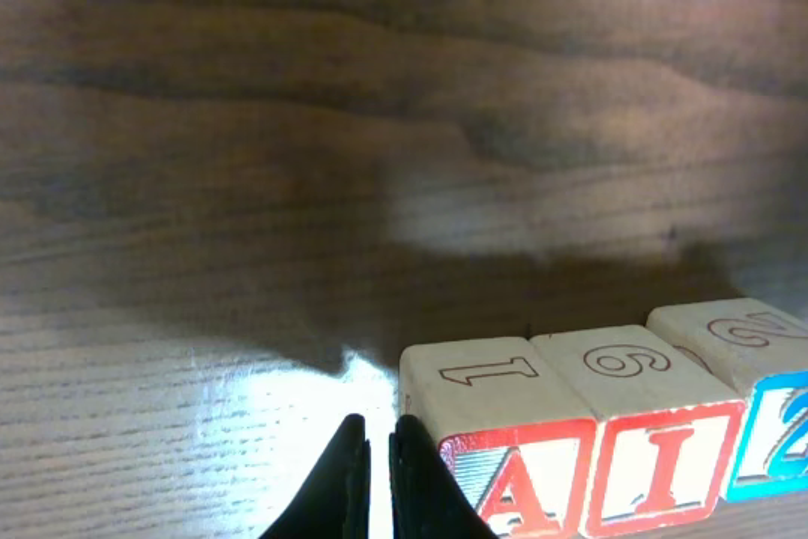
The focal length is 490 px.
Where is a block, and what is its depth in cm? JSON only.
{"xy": [765, 352], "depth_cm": 9.5}
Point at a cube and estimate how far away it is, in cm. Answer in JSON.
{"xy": [509, 421], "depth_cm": 8.3}
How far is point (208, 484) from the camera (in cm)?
11.1
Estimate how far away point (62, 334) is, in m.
0.093
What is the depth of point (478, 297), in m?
0.106
